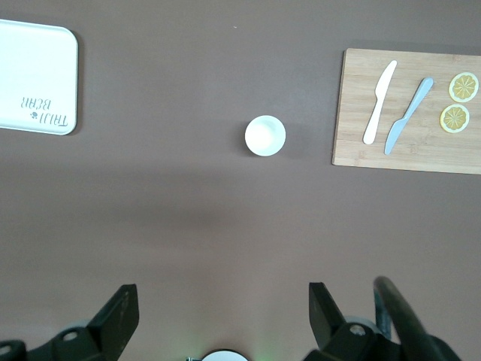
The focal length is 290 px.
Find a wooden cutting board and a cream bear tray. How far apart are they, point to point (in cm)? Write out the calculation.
Wooden cutting board: at (428, 147), depth ~ 61.4 cm
Cream bear tray: at (36, 74), depth ~ 61.6 cm
Difference across the image ~ 85.2 cm
Depth difference = 61.6 - 61.4 = 0.2 cm
Straight-line distance = sqrt(difference across the image**2 + depth difference**2) = sqrt(85.2**2 + 0.2**2) = 85.2 cm
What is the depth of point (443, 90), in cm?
59.5
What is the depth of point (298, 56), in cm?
60.2
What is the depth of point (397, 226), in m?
0.658
